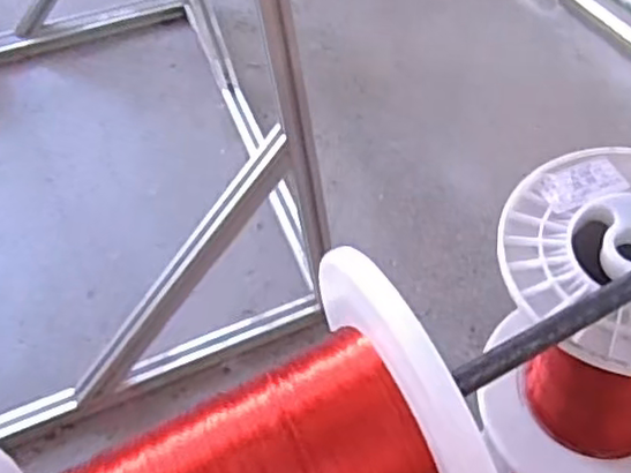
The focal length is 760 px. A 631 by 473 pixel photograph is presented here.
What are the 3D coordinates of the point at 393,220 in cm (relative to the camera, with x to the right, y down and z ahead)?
(12.2, -2.5, 116.2)

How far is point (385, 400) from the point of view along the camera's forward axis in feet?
1.383

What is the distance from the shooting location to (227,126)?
1338 mm

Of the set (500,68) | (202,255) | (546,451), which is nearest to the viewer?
(546,451)

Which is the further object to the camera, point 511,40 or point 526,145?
point 511,40

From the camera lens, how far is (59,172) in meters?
1.318

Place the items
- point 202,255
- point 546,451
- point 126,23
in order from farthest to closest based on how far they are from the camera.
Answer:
point 126,23 → point 202,255 → point 546,451

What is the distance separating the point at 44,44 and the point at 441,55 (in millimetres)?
759

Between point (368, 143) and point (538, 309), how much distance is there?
2.566ft

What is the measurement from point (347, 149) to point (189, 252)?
455mm

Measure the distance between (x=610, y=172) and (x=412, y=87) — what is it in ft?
2.709

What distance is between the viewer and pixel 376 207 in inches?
46.53

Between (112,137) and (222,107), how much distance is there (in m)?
0.189

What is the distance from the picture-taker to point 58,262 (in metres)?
1.192

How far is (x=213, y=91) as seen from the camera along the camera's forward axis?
1.392 metres

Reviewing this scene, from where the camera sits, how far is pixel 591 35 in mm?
1354

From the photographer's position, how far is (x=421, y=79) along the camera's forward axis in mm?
1381

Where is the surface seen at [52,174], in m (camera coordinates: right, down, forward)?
(-0.426, -0.106, 1.318)

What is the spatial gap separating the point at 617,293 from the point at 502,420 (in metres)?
0.233

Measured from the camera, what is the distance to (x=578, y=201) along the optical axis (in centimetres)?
56.3

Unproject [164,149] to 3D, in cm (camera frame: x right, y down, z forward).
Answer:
(-24.9, -14.9, 131.1)

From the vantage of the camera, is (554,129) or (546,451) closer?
(546,451)

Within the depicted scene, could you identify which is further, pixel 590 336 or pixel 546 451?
pixel 546 451
